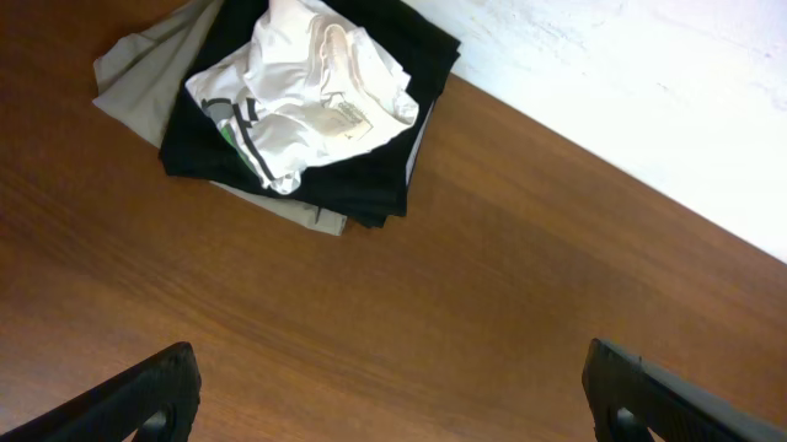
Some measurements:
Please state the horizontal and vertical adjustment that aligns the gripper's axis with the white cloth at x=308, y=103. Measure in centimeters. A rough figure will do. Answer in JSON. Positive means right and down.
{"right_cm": -9, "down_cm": 0}
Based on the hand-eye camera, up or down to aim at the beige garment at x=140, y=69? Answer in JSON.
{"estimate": "up"}
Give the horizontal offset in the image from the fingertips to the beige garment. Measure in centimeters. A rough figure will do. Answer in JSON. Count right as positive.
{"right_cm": -26}
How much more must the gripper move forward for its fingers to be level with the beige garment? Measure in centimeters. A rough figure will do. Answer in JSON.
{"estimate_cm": 36}
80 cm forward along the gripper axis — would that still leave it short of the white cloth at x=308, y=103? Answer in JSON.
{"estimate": false}
